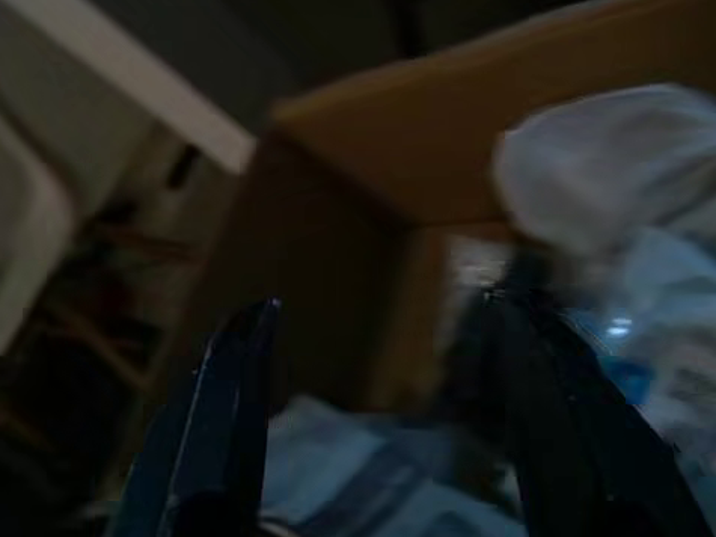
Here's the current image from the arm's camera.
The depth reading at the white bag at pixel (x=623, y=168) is 25.0 centimetres.
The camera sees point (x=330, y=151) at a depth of 41.9 centimetres.
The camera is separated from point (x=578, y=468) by 7.5 centimetres.
